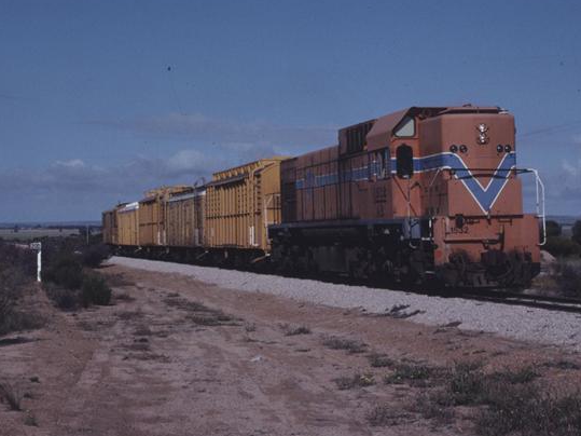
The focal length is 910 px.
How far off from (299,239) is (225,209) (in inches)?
349

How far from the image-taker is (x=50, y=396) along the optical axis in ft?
35.2

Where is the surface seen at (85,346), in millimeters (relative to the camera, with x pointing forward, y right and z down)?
(15664, -3563, 2244)

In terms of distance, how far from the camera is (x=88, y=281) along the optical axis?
2654cm

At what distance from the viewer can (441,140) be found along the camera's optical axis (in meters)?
20.5

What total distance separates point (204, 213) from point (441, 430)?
33.1m

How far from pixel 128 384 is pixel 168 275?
90.1 feet

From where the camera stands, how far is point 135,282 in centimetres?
3678

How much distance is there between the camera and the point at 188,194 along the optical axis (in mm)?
45398

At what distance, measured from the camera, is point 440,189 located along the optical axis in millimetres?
20598

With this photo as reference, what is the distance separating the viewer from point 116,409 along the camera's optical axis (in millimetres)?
10006

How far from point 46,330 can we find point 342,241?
10221mm

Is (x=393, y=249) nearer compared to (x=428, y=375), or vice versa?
(x=428, y=375)

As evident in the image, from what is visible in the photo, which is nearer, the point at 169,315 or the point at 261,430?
the point at 261,430

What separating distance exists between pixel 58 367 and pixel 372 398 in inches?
199

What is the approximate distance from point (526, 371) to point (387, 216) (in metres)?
10.8

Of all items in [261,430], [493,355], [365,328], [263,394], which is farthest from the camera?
[365,328]

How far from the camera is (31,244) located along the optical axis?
102 ft

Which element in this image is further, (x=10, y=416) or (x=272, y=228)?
(x=272, y=228)

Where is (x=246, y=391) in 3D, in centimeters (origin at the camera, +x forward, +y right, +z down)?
(1121, -55, 213)

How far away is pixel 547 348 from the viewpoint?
13.8 m

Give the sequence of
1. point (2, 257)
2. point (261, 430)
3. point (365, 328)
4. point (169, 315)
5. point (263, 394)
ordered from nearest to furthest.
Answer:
point (261, 430) < point (263, 394) < point (365, 328) < point (169, 315) < point (2, 257)

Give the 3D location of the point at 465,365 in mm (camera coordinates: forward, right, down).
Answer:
(12411, 2346, 1981)
